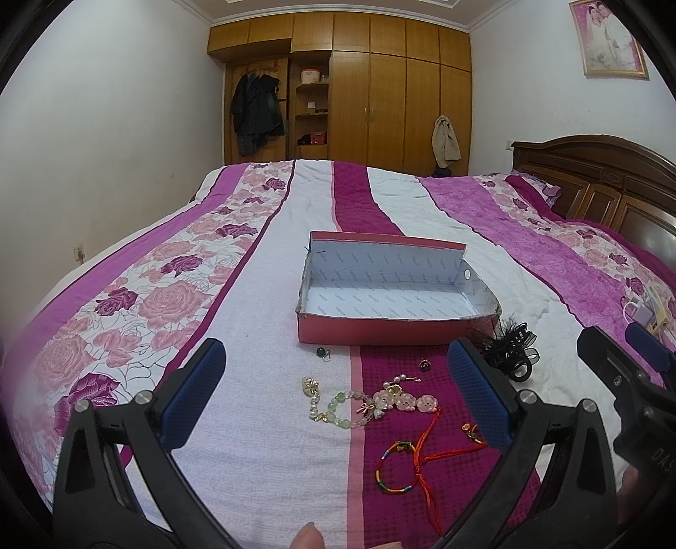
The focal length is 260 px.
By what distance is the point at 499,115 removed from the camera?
1751 mm

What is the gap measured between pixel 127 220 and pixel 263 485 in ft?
6.550

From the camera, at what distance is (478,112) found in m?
2.097

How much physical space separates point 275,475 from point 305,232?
1.851 feet

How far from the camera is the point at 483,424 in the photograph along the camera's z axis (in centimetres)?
6.5

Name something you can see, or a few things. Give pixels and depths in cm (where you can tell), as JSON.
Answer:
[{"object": "small ring", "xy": [425, 364]}, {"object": "black hair clip", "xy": [513, 353], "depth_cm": 23.5}, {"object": "open pink box", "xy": [397, 334], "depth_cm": 29.1}, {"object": "green bead", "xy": [321, 351], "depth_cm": 28.8}, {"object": "red cord bracelet", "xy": [423, 460]}, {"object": "striped purple floral cover", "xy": [169, 296], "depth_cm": 36.1}]

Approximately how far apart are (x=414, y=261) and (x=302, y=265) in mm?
206

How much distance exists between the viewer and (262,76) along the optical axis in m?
2.409

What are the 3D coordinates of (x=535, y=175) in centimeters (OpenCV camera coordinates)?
(140.6, -64.8, 131.6)

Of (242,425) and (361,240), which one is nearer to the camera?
(242,425)

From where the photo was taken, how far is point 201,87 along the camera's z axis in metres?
2.054

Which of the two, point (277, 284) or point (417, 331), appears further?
point (277, 284)

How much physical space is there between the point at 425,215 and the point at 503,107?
6.384 feet

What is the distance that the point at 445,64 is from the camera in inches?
77.73

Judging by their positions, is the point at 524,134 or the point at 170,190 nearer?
the point at 524,134

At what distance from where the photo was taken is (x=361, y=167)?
128.4 centimetres

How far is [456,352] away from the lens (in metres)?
0.099

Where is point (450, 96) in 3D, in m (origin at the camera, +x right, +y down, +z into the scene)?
(1.266, -1.863, 2.149)
